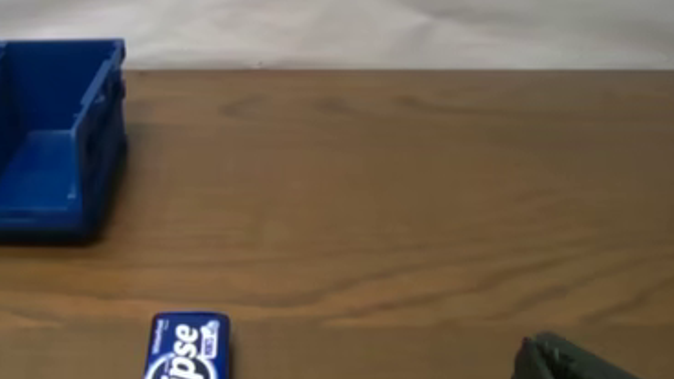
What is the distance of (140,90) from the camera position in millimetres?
551

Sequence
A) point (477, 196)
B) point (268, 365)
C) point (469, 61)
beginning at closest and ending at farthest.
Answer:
1. point (268, 365)
2. point (477, 196)
3. point (469, 61)

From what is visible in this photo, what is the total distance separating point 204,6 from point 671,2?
45.7cm

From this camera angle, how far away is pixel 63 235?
35.9cm

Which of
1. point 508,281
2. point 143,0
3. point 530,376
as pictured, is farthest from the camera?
point 143,0

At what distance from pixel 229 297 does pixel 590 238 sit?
9.38 inches

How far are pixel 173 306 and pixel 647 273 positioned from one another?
28.3 centimetres

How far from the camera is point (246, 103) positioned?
545 millimetres

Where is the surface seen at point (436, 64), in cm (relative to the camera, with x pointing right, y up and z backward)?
(10.0, 12.9, -63.4)

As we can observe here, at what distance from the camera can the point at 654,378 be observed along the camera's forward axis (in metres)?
0.328

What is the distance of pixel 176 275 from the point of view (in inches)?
13.85

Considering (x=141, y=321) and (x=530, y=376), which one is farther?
(x=141, y=321)

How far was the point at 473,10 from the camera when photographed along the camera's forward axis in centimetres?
60.4

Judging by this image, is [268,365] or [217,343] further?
[268,365]

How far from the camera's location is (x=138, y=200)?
0.408m

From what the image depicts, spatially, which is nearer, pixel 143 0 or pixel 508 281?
pixel 508 281

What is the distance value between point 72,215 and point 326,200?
17.5cm

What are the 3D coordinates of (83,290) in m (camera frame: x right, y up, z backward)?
(-0.146, -0.059, -0.332)

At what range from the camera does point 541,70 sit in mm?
656

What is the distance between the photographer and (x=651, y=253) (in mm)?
412

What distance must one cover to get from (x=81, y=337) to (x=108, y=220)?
10.1cm

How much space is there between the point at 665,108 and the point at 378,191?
0.320m

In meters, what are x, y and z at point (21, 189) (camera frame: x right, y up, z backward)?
(-0.224, -0.001, -0.397)
